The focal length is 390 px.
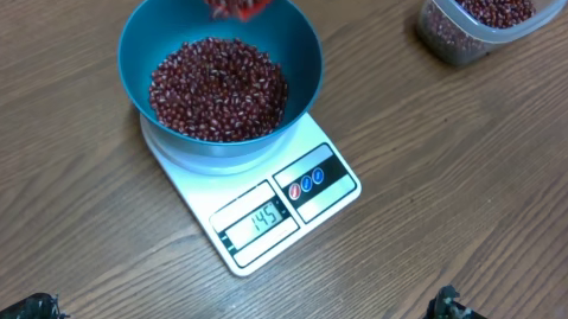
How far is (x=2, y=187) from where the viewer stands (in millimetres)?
332

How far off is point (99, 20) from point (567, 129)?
55.7 cm

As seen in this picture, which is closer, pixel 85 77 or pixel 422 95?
pixel 85 77

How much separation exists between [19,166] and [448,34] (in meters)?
0.466

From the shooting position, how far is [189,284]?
329 mm

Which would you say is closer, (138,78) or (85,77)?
(138,78)

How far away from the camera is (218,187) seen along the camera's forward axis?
1.139ft

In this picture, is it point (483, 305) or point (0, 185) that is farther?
point (483, 305)

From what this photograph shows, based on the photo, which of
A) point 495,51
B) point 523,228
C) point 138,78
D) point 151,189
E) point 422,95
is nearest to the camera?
point 138,78

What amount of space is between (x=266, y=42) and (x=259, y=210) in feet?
0.536

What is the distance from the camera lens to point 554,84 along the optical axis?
507mm

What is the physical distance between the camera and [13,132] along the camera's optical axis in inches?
14.02

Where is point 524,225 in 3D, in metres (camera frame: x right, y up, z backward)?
(0.248, -0.070, -0.418)

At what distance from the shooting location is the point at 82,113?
0.378 meters

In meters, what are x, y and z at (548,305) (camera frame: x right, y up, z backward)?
(0.254, -0.141, -0.387)

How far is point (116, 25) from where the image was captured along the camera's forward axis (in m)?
0.429

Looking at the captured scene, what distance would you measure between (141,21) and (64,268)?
0.732 ft

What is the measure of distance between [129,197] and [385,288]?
0.837ft

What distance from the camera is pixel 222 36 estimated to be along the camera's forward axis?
0.382 meters

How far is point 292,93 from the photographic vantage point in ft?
1.198

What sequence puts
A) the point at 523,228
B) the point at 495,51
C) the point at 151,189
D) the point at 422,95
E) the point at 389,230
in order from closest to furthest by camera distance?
1. the point at 151,189
2. the point at 389,230
3. the point at 523,228
4. the point at 422,95
5. the point at 495,51

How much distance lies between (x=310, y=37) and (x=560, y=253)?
33.5cm

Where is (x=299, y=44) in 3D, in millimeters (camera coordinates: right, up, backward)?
(13, 103, -356)
